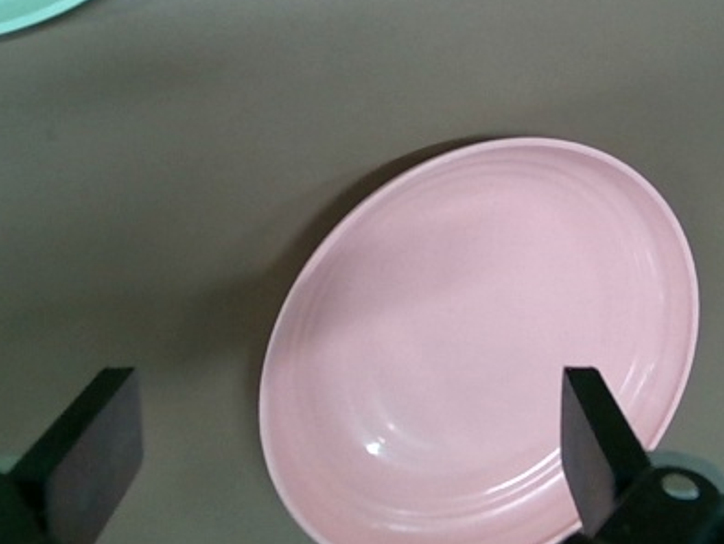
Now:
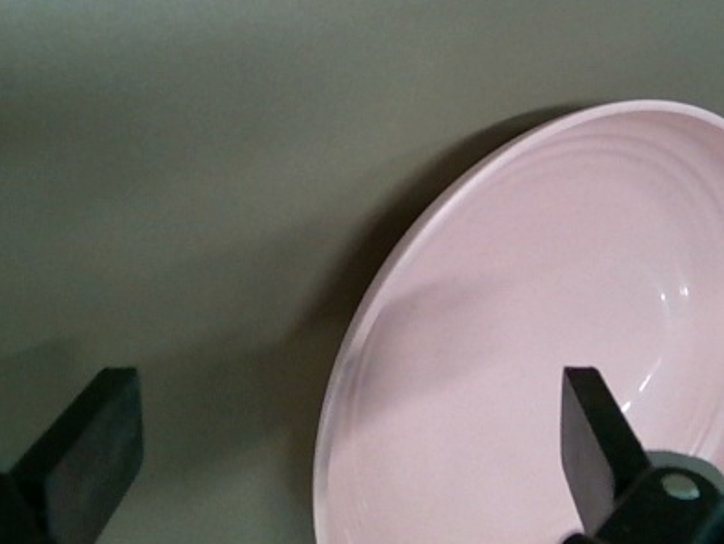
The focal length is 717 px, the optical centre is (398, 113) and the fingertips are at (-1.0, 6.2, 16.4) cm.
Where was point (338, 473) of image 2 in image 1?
[281, 385]
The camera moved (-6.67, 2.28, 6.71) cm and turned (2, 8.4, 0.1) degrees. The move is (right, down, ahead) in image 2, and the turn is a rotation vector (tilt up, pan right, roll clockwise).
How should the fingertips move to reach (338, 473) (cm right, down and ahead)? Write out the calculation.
In image 1: (281, 385)
Lens distortion: small
With the camera's turn undone = (281, 385) rotated by (-2, -8.4, -0.1) degrees = (168, 425)
Shift in x = 168 - 338 = -170 px
Pixels from centre = 168 - 398 = -230 px
Depth = (focal length * move right - pixels from centre * move ahead) / shift = (717 * (-6.67) - (-230) * 6.71) / (-170) = (-4782.39 - (-1543.3)) / (-170) = -3239.09 / (-170) = 19.1 cm
Right of the camera = (x - centre x) * depth / focal length = (338 - 398) * 19.1 / 717 = -1.6 cm
Down from the camera = (y - centre y) * depth / focal length = (473 - 113) * 19.1 / 717 = 9.6 cm
From the fingertips = (right, down, depth) - fingertips = (-1.6, 9.6, 19.1) - (-1.0, 6.2, 16.4) = (-0.6, 3.4, 2.7) cm
Between the fingers? no
